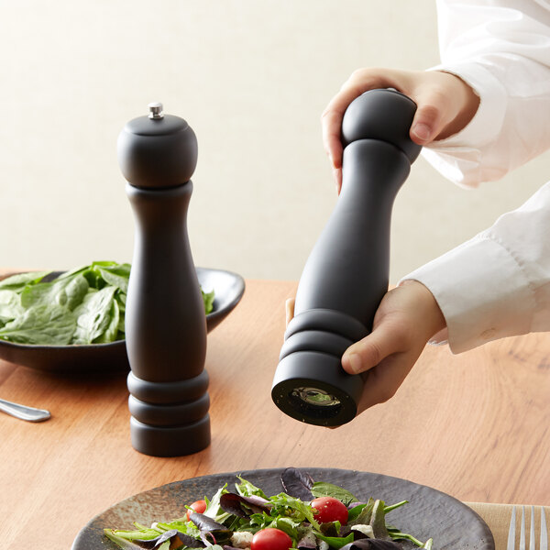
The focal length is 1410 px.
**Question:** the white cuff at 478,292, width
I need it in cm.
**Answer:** Probably around 8.1 centimetres.

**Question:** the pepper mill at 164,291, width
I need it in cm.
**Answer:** Probably around 5.7 centimetres.

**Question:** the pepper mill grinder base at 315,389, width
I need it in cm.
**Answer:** Probably around 5.4 centimetres.

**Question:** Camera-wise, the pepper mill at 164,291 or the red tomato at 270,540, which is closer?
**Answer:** Going with the red tomato.

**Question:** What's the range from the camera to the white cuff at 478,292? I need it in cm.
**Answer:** I'd estimate 103.9 centimetres.

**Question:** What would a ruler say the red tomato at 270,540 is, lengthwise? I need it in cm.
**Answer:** It's about 2.6 centimetres long.

